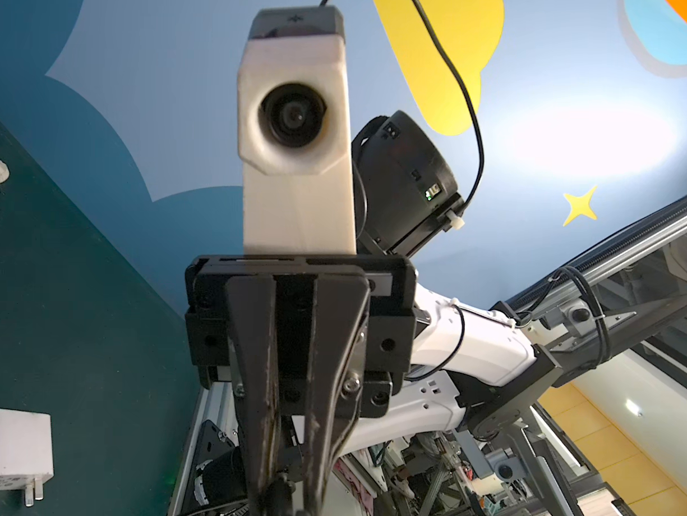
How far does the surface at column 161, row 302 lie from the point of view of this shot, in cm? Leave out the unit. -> 57.0
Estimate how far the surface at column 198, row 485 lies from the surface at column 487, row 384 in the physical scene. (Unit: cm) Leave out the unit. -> 35.4
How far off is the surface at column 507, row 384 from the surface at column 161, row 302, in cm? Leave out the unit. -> 49.7
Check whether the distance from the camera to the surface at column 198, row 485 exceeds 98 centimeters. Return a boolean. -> false
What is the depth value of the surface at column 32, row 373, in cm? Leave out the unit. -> 30.3
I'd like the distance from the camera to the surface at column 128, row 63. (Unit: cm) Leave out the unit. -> 49.0
